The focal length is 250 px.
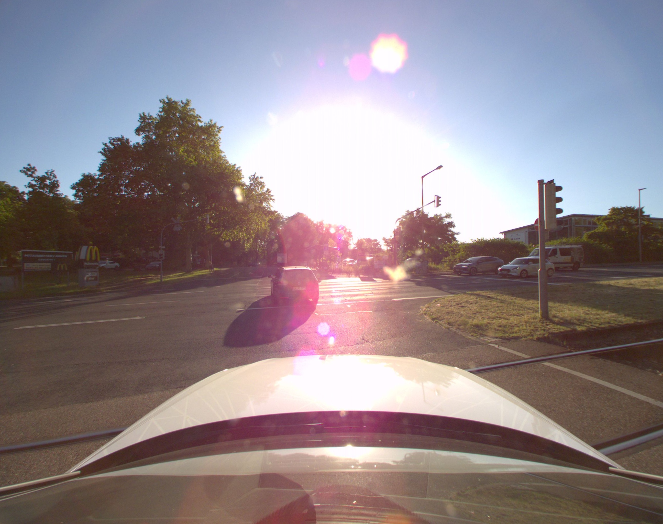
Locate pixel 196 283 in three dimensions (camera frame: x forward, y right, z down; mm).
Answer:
(23967, -13471, 2191)

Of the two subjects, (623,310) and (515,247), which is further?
(515,247)

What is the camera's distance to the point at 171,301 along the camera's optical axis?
471 inches

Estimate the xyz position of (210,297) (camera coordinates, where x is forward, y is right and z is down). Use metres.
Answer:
(13.07, -6.61, 1.92)

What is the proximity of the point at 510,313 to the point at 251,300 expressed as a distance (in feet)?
32.1

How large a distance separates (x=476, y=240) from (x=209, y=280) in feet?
106

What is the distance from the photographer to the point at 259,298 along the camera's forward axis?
1173cm

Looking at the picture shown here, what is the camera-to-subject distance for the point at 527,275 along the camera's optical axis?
58.7ft

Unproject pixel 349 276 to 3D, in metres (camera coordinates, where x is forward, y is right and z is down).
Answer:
(24.37, 1.34, 1.60)

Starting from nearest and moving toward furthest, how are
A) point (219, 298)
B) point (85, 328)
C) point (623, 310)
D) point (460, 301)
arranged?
point (623, 310) < point (85, 328) < point (460, 301) < point (219, 298)

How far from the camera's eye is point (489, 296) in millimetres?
9470

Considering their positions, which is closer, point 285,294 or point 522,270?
point 285,294

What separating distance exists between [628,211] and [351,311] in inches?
2058

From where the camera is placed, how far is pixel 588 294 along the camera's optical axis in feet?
31.4

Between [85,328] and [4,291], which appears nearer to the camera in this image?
[85,328]

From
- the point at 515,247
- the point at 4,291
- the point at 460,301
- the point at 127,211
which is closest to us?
the point at 460,301

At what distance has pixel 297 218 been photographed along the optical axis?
217ft

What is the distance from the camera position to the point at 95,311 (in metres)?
9.88

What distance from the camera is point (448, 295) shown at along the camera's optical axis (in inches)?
441

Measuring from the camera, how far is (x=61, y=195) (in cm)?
2095

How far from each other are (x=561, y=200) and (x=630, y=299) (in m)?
5.37

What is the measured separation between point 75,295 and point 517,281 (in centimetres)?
3042

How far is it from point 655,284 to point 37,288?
38.9 meters
